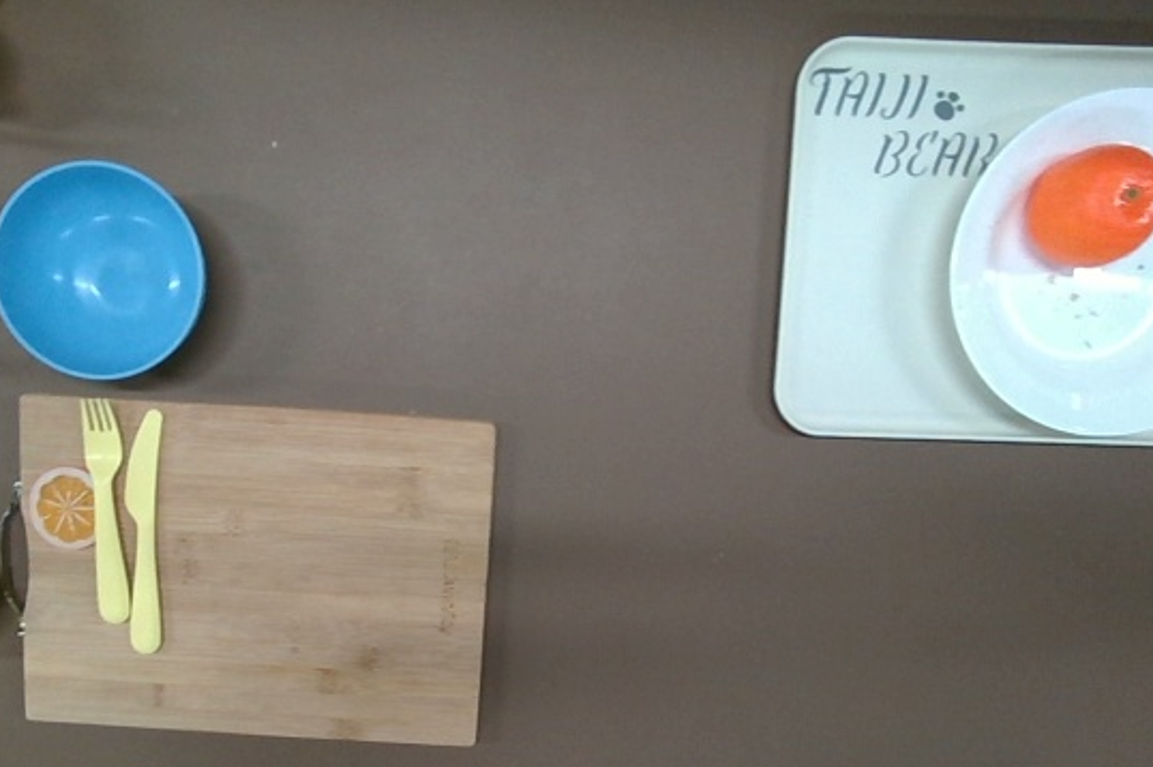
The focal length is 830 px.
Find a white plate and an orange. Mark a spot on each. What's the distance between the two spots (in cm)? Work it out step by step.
White plate: at (1059, 343), depth ≈ 58.1 cm
Orange: at (1094, 204), depth ≈ 52.7 cm
Gap in the image plane ≈ 8.2 cm
Depth gap = 58.1 − 52.7 = 5.4 cm
Straight-line distance = √(gap in the image plane² + depth gap²) = √(8.2² + 5.4²) = 9.8 cm
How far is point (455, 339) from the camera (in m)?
0.582
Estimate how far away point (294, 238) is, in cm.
57.2
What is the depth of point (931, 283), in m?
0.577
